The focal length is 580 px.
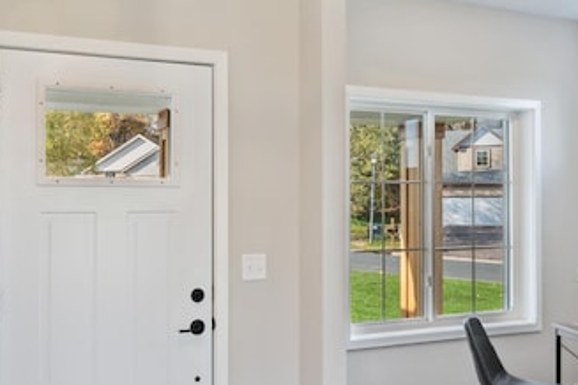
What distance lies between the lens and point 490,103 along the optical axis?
419 centimetres

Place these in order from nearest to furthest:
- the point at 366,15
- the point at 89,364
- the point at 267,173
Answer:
1. the point at 89,364
2. the point at 267,173
3. the point at 366,15

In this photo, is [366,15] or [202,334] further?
[366,15]

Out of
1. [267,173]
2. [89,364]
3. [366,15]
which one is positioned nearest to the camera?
[89,364]

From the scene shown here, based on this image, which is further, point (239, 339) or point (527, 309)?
point (527, 309)

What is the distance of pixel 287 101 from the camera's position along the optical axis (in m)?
2.79

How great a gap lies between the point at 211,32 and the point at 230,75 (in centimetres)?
21

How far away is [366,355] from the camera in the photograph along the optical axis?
3.74 m

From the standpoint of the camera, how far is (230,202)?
263 centimetres

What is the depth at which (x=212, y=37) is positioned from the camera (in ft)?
8.61

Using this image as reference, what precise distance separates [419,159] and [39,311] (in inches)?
107

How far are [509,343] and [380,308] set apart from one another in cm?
107

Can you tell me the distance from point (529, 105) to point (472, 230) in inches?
38.3

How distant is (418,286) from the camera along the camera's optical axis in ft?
13.2

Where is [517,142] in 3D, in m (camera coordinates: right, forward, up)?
(1.63, 4.46, 0.36)

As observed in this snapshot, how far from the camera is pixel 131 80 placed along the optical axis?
245 cm

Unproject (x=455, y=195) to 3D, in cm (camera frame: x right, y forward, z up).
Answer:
(113, 419, -3)

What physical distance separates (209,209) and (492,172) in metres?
2.54

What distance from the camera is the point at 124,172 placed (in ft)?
7.94

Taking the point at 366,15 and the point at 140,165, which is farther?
the point at 366,15

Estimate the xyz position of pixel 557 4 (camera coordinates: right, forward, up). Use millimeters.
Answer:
(1767, 4173, 1249)

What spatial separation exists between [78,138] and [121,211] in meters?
0.35

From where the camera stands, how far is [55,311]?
7.42ft
